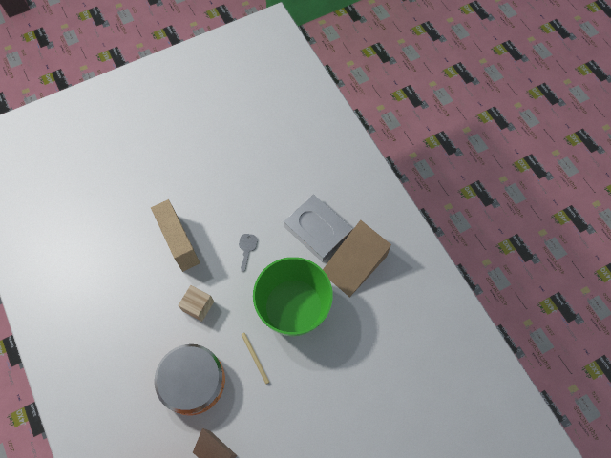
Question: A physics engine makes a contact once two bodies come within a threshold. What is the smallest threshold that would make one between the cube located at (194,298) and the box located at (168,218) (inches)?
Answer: 1.3

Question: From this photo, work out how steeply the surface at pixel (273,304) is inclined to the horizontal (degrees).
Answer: 0

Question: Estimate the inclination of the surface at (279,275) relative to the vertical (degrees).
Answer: 13

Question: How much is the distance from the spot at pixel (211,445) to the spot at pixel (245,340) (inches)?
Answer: 5.5

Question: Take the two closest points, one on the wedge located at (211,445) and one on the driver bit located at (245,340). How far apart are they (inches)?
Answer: 3.4

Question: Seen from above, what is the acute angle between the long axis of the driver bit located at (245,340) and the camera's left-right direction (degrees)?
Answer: 62

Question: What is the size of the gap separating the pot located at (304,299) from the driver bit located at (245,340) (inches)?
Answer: 1.3

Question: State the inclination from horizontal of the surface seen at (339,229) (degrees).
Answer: 0

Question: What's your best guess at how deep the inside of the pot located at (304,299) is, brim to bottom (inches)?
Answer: 2.3

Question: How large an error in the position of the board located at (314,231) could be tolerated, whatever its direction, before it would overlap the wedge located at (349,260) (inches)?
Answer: 0.2

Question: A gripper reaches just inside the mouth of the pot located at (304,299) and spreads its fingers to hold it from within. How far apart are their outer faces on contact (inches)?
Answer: 3.8

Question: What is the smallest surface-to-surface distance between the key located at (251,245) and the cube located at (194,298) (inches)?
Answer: 2.2

